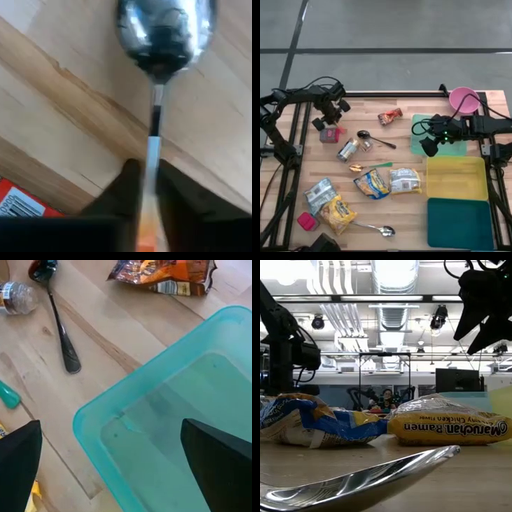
Question: Which way should I jog the tool to line it up with the teal plastic tray located at (x=215, y=371), left or right?
Answer: Right

Question: How far must you still advance to be level with the teal plastic tray located at (x=215, y=371)?
Answer: 0.157 m

